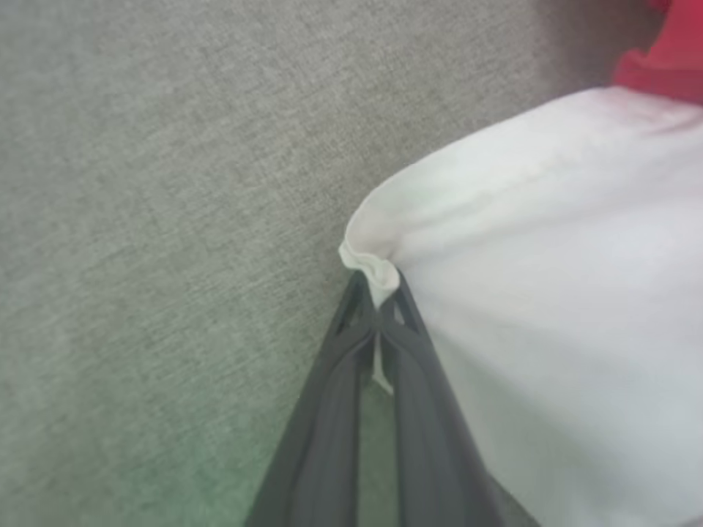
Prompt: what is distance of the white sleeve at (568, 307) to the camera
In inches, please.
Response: It's 3.6 in away.

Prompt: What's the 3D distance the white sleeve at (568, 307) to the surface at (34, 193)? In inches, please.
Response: Estimated: 6.2 in.

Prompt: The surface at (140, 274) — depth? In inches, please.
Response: Close to 4.1 in.

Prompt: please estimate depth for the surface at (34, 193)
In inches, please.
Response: That's 4.5 in.

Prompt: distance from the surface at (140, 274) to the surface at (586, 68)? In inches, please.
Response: Just about 5.7 in.

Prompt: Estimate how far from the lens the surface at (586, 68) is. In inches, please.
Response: Close to 4.0 in.

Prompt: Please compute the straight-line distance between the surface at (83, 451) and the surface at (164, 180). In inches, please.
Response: They're about 3.0 in apart.

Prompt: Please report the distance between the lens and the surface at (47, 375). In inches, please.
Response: Its depth is about 4.1 in.

